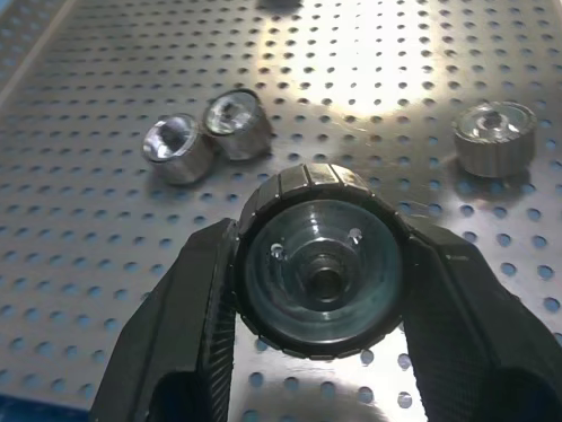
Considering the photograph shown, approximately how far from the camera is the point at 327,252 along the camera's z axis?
0.09 meters

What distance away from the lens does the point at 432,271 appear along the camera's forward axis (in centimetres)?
7.9

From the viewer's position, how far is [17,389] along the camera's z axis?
19.4 cm

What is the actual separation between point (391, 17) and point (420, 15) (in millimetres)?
20

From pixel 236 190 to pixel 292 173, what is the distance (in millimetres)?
148

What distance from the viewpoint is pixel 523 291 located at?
185 mm

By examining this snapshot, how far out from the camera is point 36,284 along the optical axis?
226mm

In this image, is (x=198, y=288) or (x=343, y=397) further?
(x=343, y=397)

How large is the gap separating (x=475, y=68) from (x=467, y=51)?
15 millimetres

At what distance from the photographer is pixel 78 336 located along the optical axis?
206mm

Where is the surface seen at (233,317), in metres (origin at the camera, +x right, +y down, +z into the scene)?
(-0.009, 0.021, 0.085)

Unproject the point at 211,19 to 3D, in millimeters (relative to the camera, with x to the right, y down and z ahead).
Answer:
(-52, -144, 325)

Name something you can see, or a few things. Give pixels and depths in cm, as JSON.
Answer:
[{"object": "roller", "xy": [318, 272], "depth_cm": 9.0}]

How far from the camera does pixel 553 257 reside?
192 millimetres

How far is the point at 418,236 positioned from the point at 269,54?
0.24 m

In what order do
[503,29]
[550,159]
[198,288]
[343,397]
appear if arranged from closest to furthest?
[198,288]
[343,397]
[550,159]
[503,29]

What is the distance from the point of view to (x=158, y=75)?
0.30 meters

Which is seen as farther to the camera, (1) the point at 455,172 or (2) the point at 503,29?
(2) the point at 503,29
